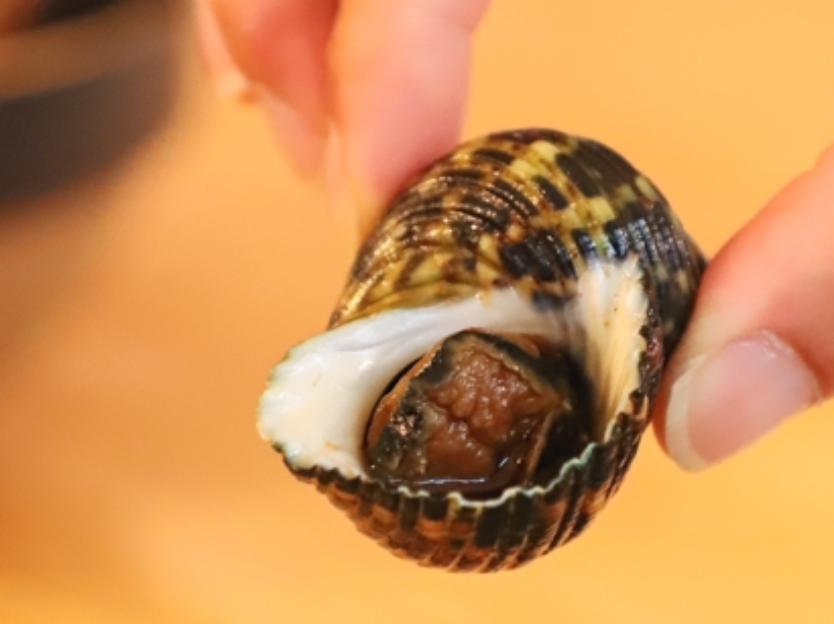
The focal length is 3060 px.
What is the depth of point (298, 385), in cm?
23.4
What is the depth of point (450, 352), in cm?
23.6
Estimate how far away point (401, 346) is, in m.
0.242
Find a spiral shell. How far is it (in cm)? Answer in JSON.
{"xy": [503, 283], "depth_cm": 23.9}
